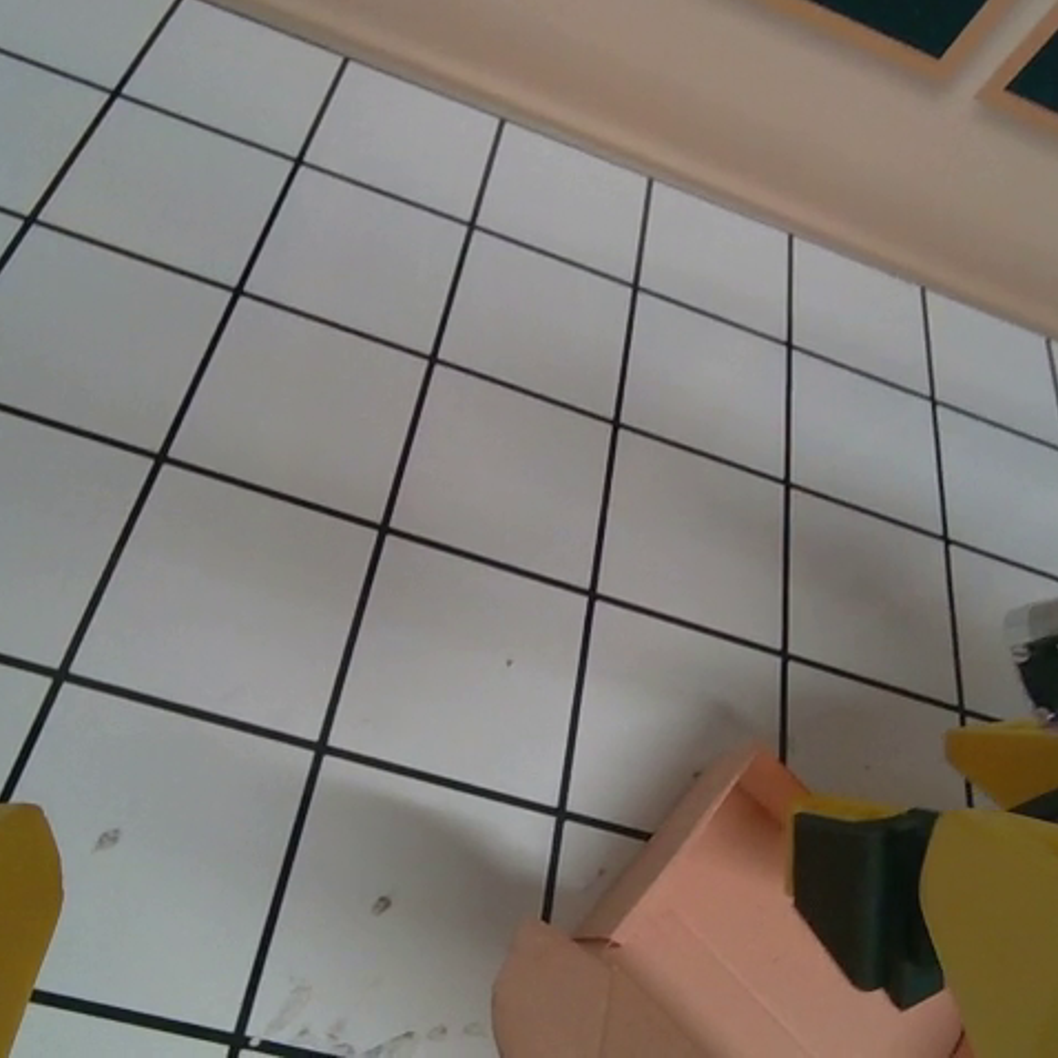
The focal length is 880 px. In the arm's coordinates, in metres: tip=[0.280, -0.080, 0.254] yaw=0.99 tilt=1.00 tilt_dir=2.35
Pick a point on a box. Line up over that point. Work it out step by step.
Box: pixel (704, 937)
Spot straight below the gripper: (262, 960)
Gap right in the picture ≈ 0.170 m
Gap up in the picture ≈ 0.011 m
Picture right, in the arm's axes = (cos(yaw), sin(yaw)) = (cos(0.99), sin(0.99)) = (0.549, 0.836)
Picture up, in the arm's axes = (-sin(yaw), cos(yaw)) = (-0.836, 0.549)
Move = gap right × picture right + gap up × picture up = 0.170 × (0.549, 0.836) + 0.011 × (-0.836, 0.549) = (0.084, 0.148) m
Goal = tip + move = (0.280, -0.080) + (0.084, 0.148) = (0.364, 0.068) m
Distance to move = √(0.084² + 0.148²) = 0.170 m
Lined up to begin with (within 0.02 m)? 0.170 ≥ 0.02, so no
